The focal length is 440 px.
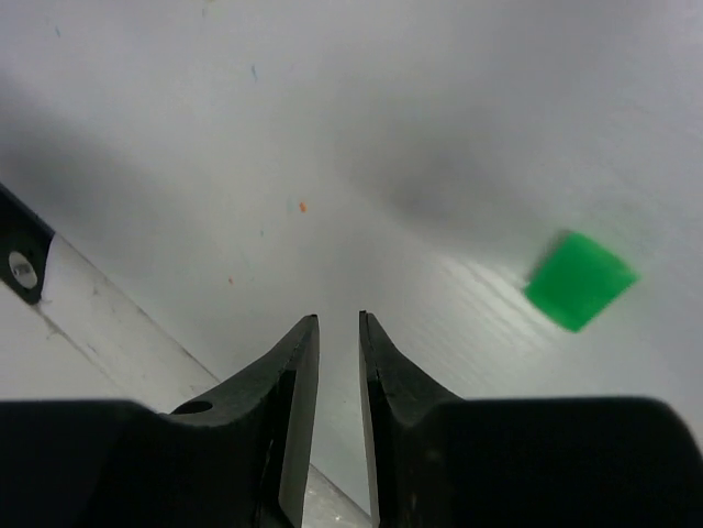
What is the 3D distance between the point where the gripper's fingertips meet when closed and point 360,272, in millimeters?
65

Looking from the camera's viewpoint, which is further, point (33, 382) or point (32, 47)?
point (33, 382)

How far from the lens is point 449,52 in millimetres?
163

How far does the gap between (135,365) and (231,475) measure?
301mm

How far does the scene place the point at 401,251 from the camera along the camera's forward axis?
19.9 cm

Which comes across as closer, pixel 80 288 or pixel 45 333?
pixel 80 288

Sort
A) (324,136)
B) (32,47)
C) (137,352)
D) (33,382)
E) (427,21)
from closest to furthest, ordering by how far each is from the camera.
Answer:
(427,21), (324,136), (32,47), (137,352), (33,382)

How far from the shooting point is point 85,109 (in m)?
0.253

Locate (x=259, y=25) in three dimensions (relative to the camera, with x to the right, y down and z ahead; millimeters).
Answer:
(-42, -107, 190)

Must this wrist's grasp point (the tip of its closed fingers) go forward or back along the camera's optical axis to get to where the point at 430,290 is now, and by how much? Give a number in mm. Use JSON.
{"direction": "forward", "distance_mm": 50}

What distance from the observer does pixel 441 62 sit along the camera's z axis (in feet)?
0.541

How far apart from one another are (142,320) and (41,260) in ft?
0.335

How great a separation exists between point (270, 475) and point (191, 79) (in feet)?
0.680

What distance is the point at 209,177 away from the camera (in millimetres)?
231

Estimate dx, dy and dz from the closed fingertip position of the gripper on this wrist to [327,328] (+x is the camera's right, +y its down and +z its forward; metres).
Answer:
(-0.009, 0.013, 0.083)

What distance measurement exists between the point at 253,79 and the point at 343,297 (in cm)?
11.2

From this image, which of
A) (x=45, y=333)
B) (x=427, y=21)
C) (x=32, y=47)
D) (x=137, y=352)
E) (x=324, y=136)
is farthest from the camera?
(x=45, y=333)

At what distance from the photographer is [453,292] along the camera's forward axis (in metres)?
0.195

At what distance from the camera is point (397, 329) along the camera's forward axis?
214mm

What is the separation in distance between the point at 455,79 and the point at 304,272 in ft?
0.378

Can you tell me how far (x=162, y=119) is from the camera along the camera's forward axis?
231 millimetres

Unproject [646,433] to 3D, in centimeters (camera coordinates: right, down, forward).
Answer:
(2.2, 1.3, 3.3)

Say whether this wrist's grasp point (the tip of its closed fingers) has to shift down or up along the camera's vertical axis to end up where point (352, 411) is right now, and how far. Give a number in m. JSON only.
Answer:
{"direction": "down", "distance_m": 0.062}

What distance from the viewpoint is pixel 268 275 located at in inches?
9.32

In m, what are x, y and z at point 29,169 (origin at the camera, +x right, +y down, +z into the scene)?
(-0.223, -0.067, 0.295)

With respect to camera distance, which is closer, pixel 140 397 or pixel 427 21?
pixel 427 21

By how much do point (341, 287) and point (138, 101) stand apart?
0.491ft
